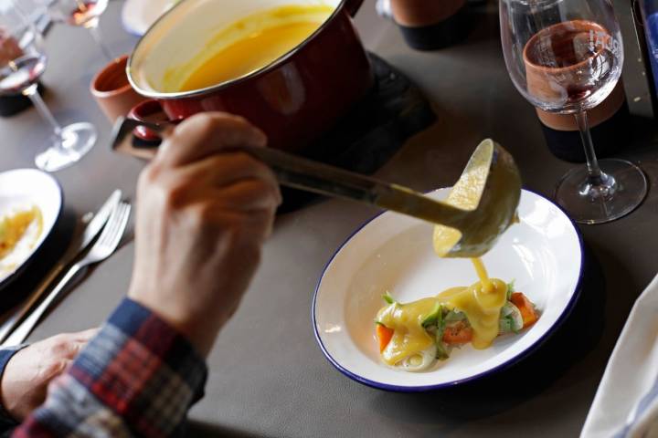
[request] For this image, determine the depth of the ladle handle at x=334, y=181. (Unit: millimeters) Digits only.
[reply] 824
[request] For this image, determine the depth of the white plate at x=430, y=275. (Unit: millimeters) Digits only.
[reply] 1096
[request] For this image, determine the depth of pixel x=337, y=86. (Unit: millimeters) Digits only.
[reply] 1242
[request] For this image, determine the depth of the blue rim of bowl at x=481, y=374. (Unit: millimeters) Digits only.
[reply] 938
[request] For this image, determine the depth of pixel x=259, y=150. (Unit: millimeters) Digits only.
[reply] 825
[request] For this image, determine the depth of pixel x=113, y=179. (Unit: millimeters) Digits only.
[reply] 1471
[request] Measure how far the blue rim of bowl at x=481, y=374 and the ladle handle at x=334, y=181 are from each other. (Unit: millimeters) Digits only.
[reply] 218
